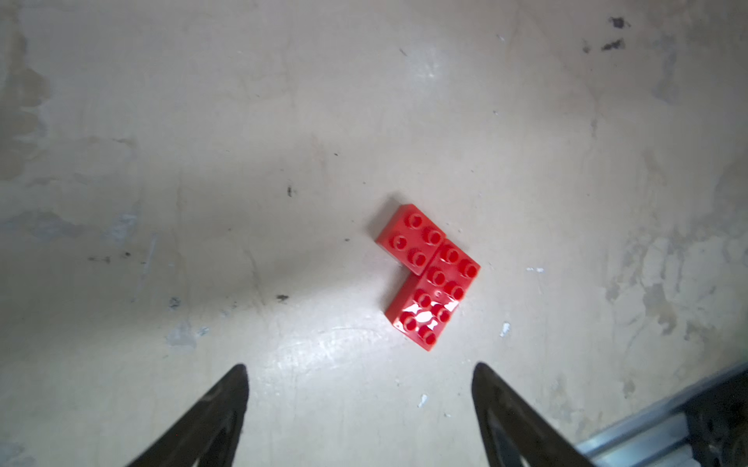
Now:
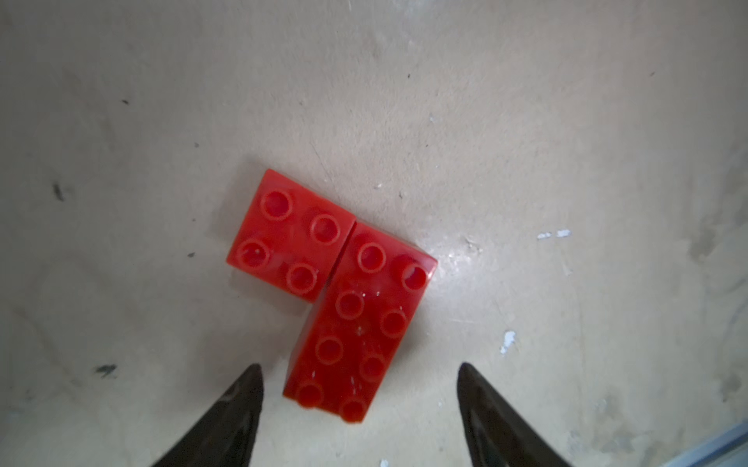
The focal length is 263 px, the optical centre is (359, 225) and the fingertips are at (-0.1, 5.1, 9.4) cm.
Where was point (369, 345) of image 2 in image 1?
[444, 303]
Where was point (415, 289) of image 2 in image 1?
[470, 277]
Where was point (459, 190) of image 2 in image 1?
[489, 234]
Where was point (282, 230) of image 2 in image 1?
[414, 233]
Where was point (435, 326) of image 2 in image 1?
[467, 310]
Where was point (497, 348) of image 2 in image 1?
[499, 332]
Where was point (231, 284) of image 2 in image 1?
[363, 261]
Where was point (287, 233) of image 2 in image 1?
[415, 235]
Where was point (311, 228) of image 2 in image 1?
[428, 235]
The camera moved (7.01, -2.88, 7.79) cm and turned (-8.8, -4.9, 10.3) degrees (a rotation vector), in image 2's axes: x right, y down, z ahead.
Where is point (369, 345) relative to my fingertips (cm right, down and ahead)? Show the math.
Same point in image 1: (444, 303)
Lens distortion: small
With the camera's turn undone = (444, 303) rotated by (8.8, 4.9, -10.3) degrees = (476, 244)
Parallax in x = 476 - 369 = 107 px
Pixels from centre = 476 - 359 = 117 px
Depth = (focal length × move right - pixels from centre × move ahead) / parallax = (263 × 7.01 - 117 × 7.79) / 107 = (1843.63 - 911.43) / 107 = 932.2 / 107 = 8.7 cm
Right of the camera ≈ 0.4 cm
Down from the camera ≈ 3.7 cm
From the fingertips = (right, down, depth) - fingertips = (0.4, 3.7, 8.7) - (-0.1, 5.1, 9.4) = (0.5, -1.4, -0.7) cm
Between the fingers? maybe
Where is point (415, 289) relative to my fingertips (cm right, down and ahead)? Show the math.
Same point in image 1: (470, 277)
Lens distortion: small
With the camera's turn undone = (470, 277) rotated by (8.8, 4.9, -10.3) degrees = (500, 214)
Parallax in x = 500 - 415 = 85 px
Pixels from centre = 500 - 359 = 141 px
Depth = (focal length × move right - pixels from centre × move ahead) / parallax = (263 × 7.01 - 141 × 7.79) / 85 = (1843.63 - 1098.39) / 85 = 745.24 / 85 = 8.8 cm
Right of the camera = (x - centre x) × depth / focal length = (415 - 359) × 8.8 / 263 = 1.9 cm
Down from the camera = (y - centre y) × depth / focal length = (289 - 225) × 8.8 / 263 = 2.1 cm
From the fingertips = (right, down, depth) - fingertips = (1.9, 2.1, 8.8) - (-0.1, 5.1, 9.4) = (2.0, -3.0, -0.6) cm
Between the fingers? no
